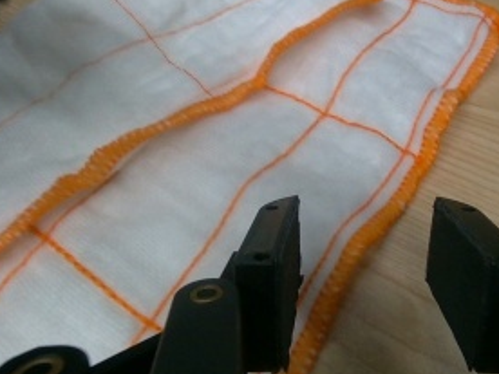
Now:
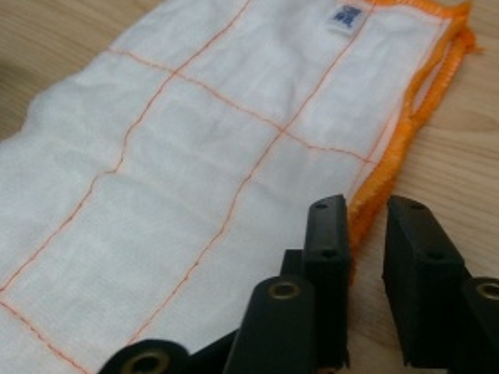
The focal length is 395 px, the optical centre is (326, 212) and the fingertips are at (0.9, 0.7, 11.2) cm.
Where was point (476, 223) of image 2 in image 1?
out of view
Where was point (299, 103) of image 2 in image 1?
[335, 85]
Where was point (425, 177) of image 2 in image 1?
[468, 151]
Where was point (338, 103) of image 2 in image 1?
[376, 87]
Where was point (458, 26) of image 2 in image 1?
[495, 19]
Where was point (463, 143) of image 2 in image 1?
out of view
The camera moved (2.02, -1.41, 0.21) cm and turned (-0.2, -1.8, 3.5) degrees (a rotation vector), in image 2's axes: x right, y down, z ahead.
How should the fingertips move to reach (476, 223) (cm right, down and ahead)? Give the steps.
Match in image 1: out of view, so can't triangulate
Depth ≈ 13.3 cm
Right of the camera = (x - centre x) · depth / focal length = (476 - 326) · 13.3 / 395 = 5.1 cm
Down from the camera = (y - centre y) · depth / focal length = (223 - 212) · 13.3 / 395 = 0.4 cm
Offset = (right, down, depth) - fingertips = (5.1, 0.4, 13.3) - (0.9, 0.7, 11.2) = (4.2, -0.3, 2.1) cm
If I closed now, would that point be between the fingertips? no
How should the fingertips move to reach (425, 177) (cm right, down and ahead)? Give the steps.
Match in image 1: (468, 151)
Lens distortion: small
With the camera's turn undone = (468, 151) rotated by (0.2, 1.8, -3.5) degrees = (478, 140)
Parallax in x = 478 - 425 = 53 px
Pixels from centre = 478 - 326 = 152 px
Depth = (focal length · move right - pixels from centre · move ahead) / parallax = (395 · 2.02 - 152 · 0.21) / 53 = (797.9 - 31.92) / 53 = 765.98 / 53 = 14.5 cm
Right of the camera = (x - centre x) · depth / focal length = (425 - 326) · 14.5 / 395 = 3.6 cm
Down from the camera = (y - centre y) · depth / focal length = (177 - 212) · 14.5 / 395 = -1.3 cm
Offset = (right, down, depth) - fingertips = (3.6, -1.3, 14.5) - (0.9, 0.7, 11.2) = (2.7, -2.0, 3.3) cm
If I closed now, would that point be between the fingertips? no
